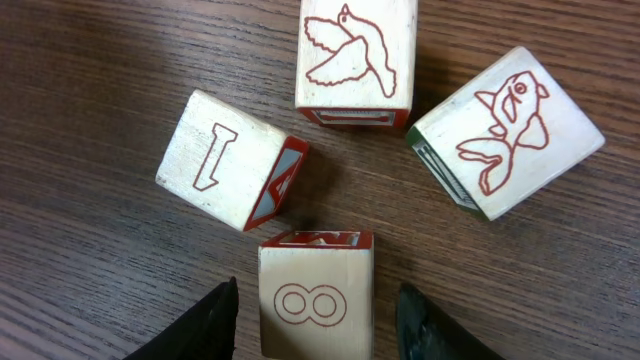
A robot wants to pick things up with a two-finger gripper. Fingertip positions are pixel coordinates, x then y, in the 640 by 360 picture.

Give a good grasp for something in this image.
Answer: [[251, 45], [254, 282]]

